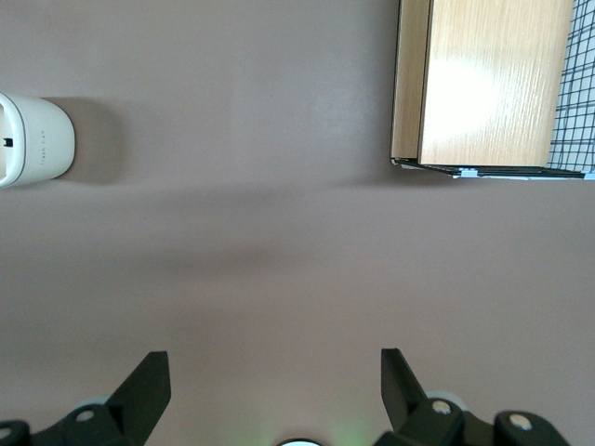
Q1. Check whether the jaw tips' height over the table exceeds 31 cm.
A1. yes

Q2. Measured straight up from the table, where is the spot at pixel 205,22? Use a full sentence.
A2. Relative to the table, the height of the spot at pixel 205,22 is 0.0 cm.

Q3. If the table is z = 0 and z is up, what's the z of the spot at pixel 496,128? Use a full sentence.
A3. Relative to the table, the height of the spot at pixel 496,128 is 16.1 cm.

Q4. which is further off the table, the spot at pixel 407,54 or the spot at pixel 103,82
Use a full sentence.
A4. Of the spot at pixel 407,54 and the spot at pixel 103,82, the spot at pixel 407,54 is higher.

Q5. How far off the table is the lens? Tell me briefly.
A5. The lens's height over the table is 59.7 cm.

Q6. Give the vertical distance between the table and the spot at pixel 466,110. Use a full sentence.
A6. Measured up from the table, the spot at pixel 466,110 is at 16.0 cm.

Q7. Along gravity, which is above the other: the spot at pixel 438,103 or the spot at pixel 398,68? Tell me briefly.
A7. The one that's higher is the spot at pixel 438,103.

